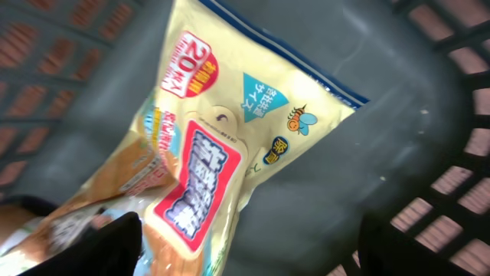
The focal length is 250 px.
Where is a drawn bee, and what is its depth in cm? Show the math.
Location: (302, 119)
Edges: (291, 112), (307, 125)
Size in the image = sqrt((307 - 291)^2 + (125 - 112)^2) = 21 px
True size ≈ 1.4 cm
Depth = focal length * true size / size in the image = 250 * 1.4 / 21 = 16.7 cm
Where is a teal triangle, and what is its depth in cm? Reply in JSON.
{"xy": [264, 99], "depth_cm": 15.6}
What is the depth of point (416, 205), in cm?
16.7
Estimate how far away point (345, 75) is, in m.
0.173
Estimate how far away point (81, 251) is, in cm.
6.4
